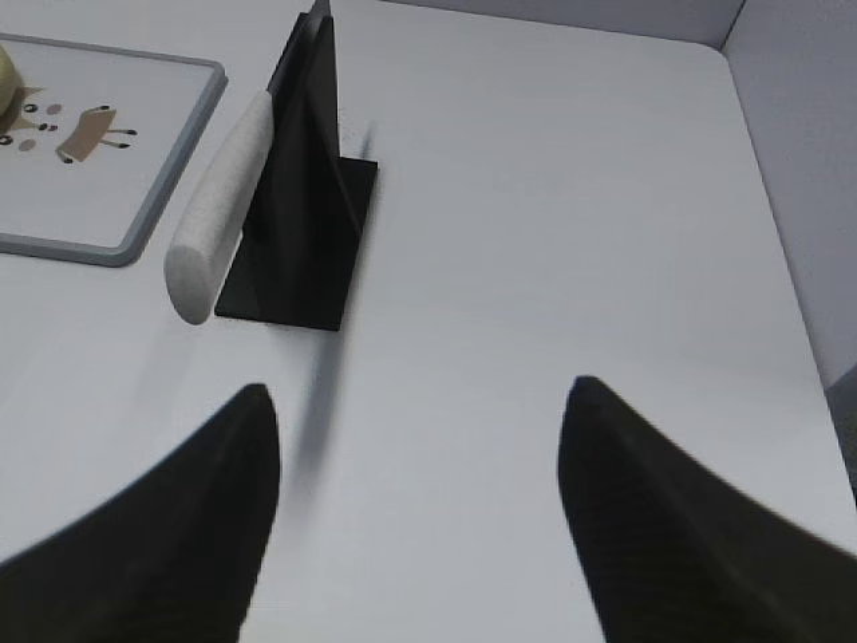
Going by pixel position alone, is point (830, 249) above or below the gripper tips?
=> above
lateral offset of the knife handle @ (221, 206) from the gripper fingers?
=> left: 8.0 cm
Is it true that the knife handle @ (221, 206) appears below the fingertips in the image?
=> no
